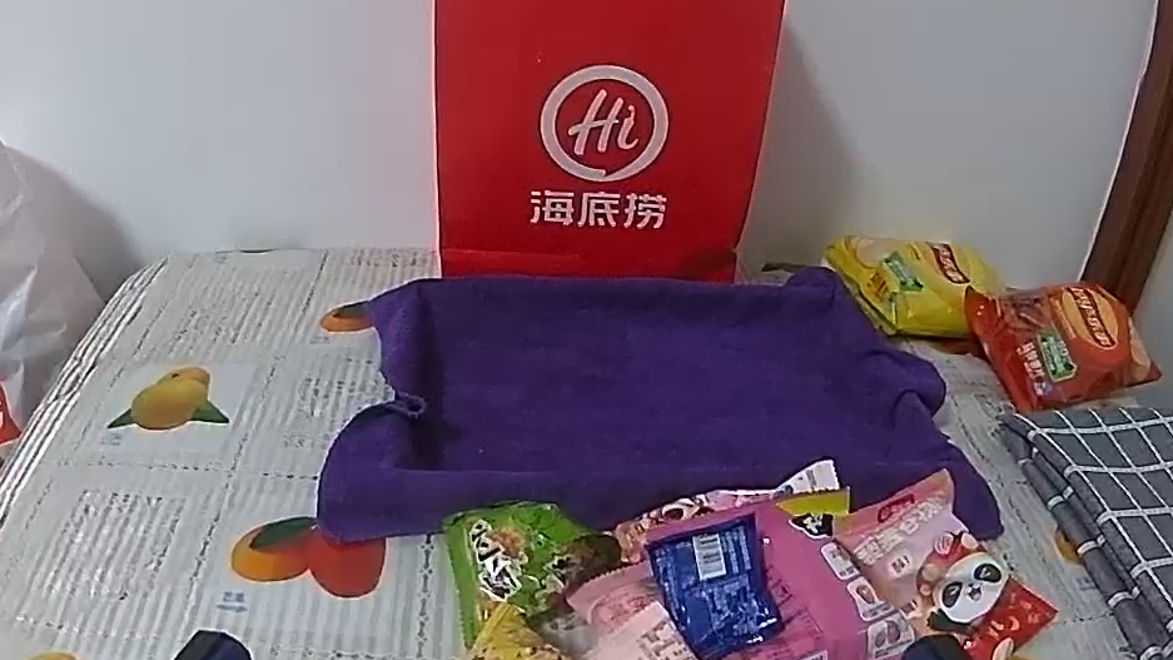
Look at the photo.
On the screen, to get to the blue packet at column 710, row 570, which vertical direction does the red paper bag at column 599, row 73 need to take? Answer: down
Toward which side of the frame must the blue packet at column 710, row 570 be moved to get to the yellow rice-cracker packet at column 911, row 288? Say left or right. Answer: right
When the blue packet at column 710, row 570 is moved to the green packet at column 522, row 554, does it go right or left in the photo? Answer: left
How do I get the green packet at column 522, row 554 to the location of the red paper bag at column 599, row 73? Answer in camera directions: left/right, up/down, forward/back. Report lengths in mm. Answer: right: 39 millimetres, up: 286 millimetres, forward: 117 millimetres
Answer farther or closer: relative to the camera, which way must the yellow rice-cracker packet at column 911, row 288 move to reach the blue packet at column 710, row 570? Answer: closer
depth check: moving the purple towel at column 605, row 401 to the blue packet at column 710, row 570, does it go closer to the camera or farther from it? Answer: closer
